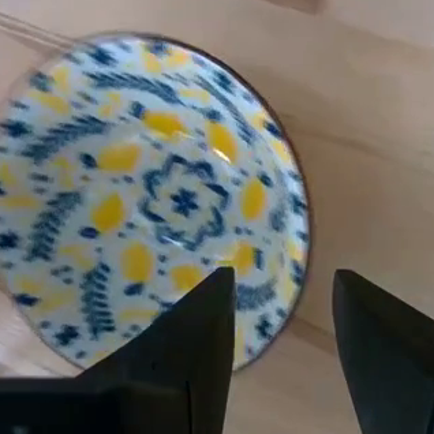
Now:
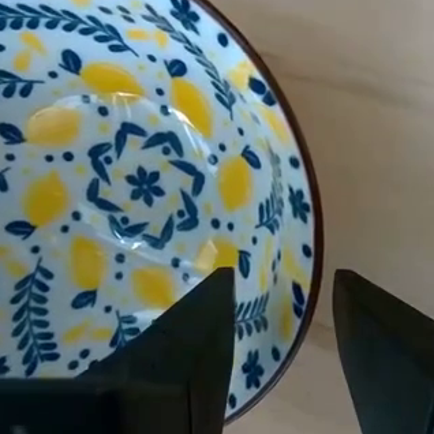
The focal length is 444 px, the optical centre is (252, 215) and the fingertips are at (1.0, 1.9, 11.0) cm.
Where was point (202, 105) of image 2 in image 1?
[231, 142]
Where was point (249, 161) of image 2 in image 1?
[264, 183]
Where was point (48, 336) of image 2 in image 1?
[106, 314]
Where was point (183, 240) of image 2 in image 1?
[212, 244]
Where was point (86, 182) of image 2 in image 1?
[140, 199]
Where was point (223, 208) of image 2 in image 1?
[243, 218]
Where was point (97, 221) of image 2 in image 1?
[146, 230]
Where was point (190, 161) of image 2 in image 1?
[219, 183]
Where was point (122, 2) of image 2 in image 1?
[181, 72]
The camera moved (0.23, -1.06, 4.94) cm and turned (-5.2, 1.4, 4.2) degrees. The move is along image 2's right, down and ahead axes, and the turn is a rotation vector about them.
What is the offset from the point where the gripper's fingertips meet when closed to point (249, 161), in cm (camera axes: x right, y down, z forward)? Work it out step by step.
Match in image 1: (264, 183)
Lens distortion: too large to triangulate
Depth: about 13.2 cm
Right of the camera = (x - centre x) * depth / focal length = (249 - 252) * 13.2 / 444 = -0.1 cm
Down from the camera = (y - centre y) * depth / focal length = (161 - 215) * 13.2 / 444 = -1.6 cm
From the fingertips = (right, down, depth) - fingertips = (-0.1, -1.6, 13.2) - (1.0, 1.9, 11.0) = (-1.1, -3.5, 2.2) cm
Between the fingers? no
